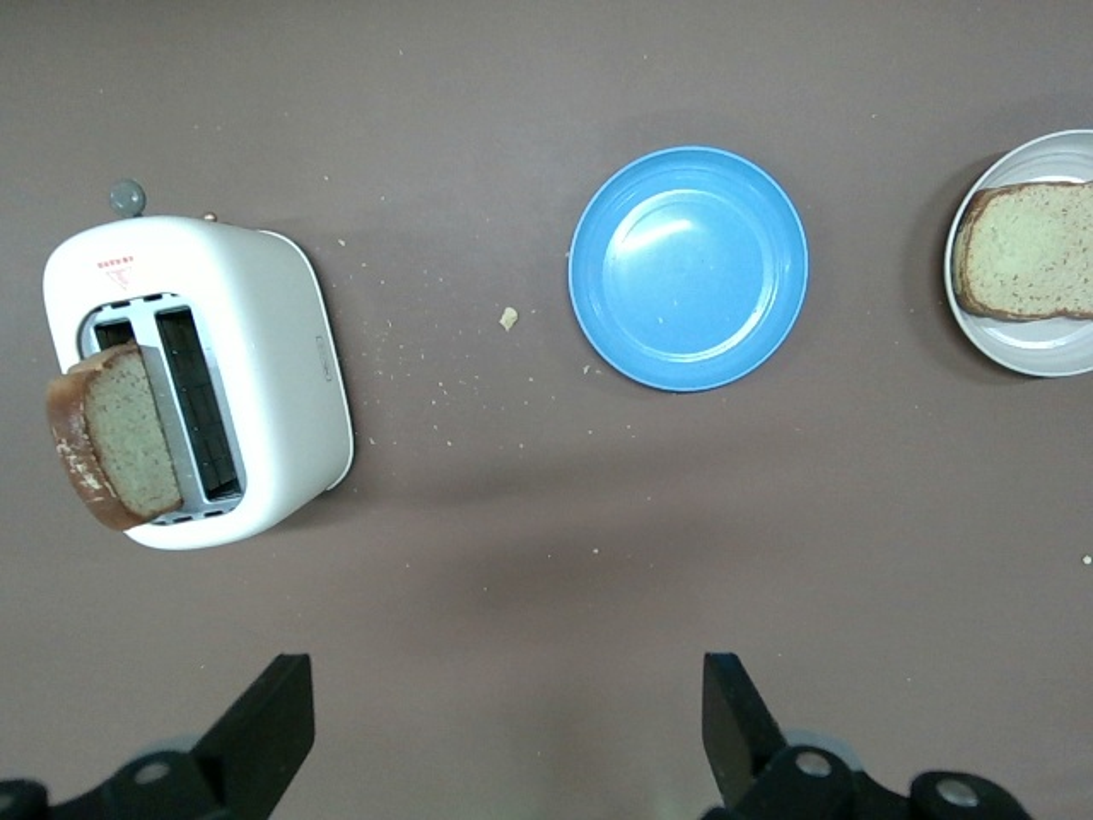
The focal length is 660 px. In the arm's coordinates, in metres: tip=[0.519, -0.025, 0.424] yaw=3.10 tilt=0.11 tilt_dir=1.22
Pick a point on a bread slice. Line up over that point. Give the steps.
Bread slice: at (99, 409)
Going straight down, the gripper lands at: (556, 394)
Error right in the image ≈ -0.258 m
Error up in the image ≈ 0.030 m (as if seen from straight overhead; perspective puts the point's pixel below the landing spot)
Image right, in the arm's axes = (cos(yaw), sin(yaw)) = (cos(3.10), sin(3.10)) = (-0.999, 0.042)
Image up, in the arm's axes = (-sin(yaw), cos(yaw)) = (-0.042, -0.999)
Move = error right * image right + error up * image up = -0.258 * (-0.999, 0.042) + 0.030 * (-0.042, -0.999) = (0.256, -0.041) m
New position = tip + move = (0.519, -0.025) + (0.256, -0.041) = (0.775, -0.066) m
Distance to move = sqrt(0.256^2 + (-0.041)^2) = 0.259 m
Lined up already (within 0.02 m)? 0.259 >= 0.02, so no
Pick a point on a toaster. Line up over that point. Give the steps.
Toaster: at (217, 299)
Going straight down, the gripper lands at: (556, 394)
Error right in the image ≈ -0.212 m
Error up in the image ≈ 0.090 m
Image right, in the arm's axes = (cos(yaw), sin(yaw)) = (cos(3.10), sin(3.10)) = (-0.999, 0.042)
Image up, in the arm's axes = (-sin(yaw), cos(yaw)) = (-0.042, -0.999)
Move = error right * image right + error up * image up = -0.212 * (-0.999, 0.042) + 0.090 * (-0.042, -0.999) = (0.208, -0.099) m
New position = tip + move = (0.519, -0.025) + (0.208, -0.099) = (0.727, -0.124) m
Distance to move = sqrt(0.208^2 + (-0.099)^2) = 0.230 m
Lined up already (within 0.02 m)? 0.230 >= 0.02, so no
